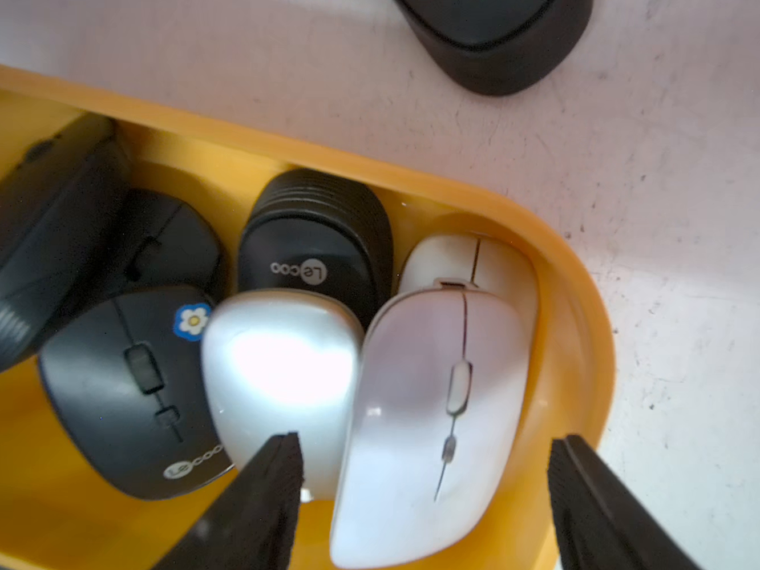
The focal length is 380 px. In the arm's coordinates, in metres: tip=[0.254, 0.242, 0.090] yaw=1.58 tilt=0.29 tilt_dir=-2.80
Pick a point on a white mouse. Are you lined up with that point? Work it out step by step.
White mouse: at (437, 401)
Spot straight below the gripper: (446, 389)
Error right in the picture: about -0.003 m
Error up in the picture: about -0.004 m
Picture right, in the arm's axes = (cos(yaw), sin(yaw)) = (cos(1.58), sin(1.58)) = (-0.009, 1.000)
Picture up, in the arm's axes = (-sin(yaw), cos(yaw)) = (-1.000, -0.009)
Move = error right * picture right + error up * picture up = -0.003 * (-0.009, 1.000) + (-0.004) * (-1.000, -0.009) = (0.004, -0.003) m
Goal = tip + move = (0.254, 0.242) + (0.004, -0.003) = (0.258, 0.239) m
Distance to move = sqrt(0.004^2 + (-0.003)^2) = 0.005 m
Lined up (within 0.02 m)? 0.005 < 0.02, so yes
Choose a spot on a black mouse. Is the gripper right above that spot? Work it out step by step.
Black mouse: at (118, 363)
Spot straight below the gripper: (446, 389)
Error right in the picture: about -0.115 m
Error up in the picture: about 0.002 m
Picture right, in the arm's axes = (cos(yaw), sin(yaw)) = (cos(1.58), sin(1.58)) = (-0.009, 1.000)
Picture up, in the arm's axes = (-sin(yaw), cos(yaw)) = (-1.000, -0.009)
Move = error right * picture right + error up * picture up = -0.115 * (-0.009, 1.000) + 0.002 * (-1.000, -0.009) = (-0.001, -0.115) m
Goal = tip + move = (0.254, 0.242) + (-0.001, -0.115) = (0.253, 0.127) m
Distance to move = sqrt((-0.001)^2 + (-0.115)^2) = 0.115 m
Lined up (within 0.02 m)? 0.115 >= 0.02, so no
